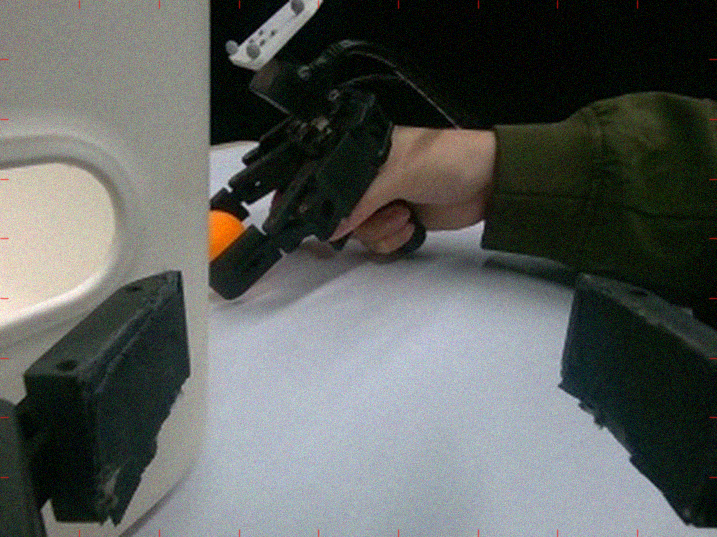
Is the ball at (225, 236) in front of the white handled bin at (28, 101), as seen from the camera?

no

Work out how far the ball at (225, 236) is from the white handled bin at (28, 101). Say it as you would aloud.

one hundred ninety-eight millimetres

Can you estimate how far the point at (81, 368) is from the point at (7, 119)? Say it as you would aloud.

forty-eight millimetres

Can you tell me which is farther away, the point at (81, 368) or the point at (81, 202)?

the point at (81, 202)

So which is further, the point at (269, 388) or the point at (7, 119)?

the point at (269, 388)

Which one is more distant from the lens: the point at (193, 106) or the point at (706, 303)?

the point at (706, 303)

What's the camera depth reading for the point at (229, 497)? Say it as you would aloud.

one hundred fifty-six millimetres

